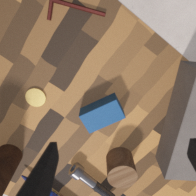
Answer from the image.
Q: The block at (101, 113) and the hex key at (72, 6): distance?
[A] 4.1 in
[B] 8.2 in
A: [A]
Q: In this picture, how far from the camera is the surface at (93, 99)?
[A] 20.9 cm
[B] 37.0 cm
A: [A]
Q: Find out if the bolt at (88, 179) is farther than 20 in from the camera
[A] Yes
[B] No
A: [B]
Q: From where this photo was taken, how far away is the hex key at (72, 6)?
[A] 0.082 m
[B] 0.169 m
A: [B]
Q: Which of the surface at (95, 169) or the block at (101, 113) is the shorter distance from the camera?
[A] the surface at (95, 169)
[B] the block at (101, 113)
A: [B]
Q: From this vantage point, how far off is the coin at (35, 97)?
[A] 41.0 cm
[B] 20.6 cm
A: [B]
